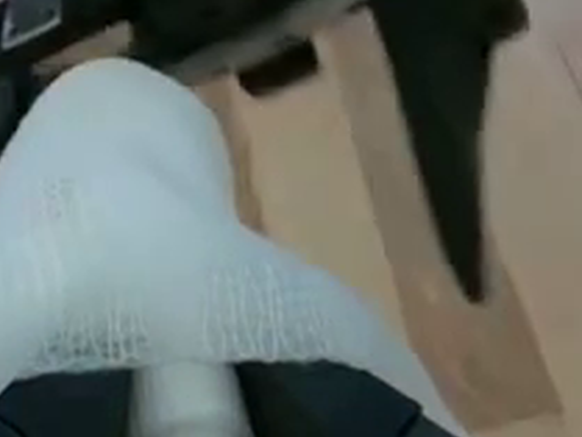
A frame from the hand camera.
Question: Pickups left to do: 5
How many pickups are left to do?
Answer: 5 pickups

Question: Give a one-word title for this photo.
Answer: Fabric

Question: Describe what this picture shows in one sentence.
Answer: A blurry close view of pale, loosely knitted fabric in front of the camera, with dark shapes and a tan, wood-like surface behind it.

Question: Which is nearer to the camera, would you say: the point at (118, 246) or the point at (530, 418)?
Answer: The closer one is the point at (118, 246).

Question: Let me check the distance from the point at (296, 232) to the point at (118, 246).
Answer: Best guess: 33.7 cm.

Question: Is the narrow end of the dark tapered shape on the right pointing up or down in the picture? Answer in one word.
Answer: Down

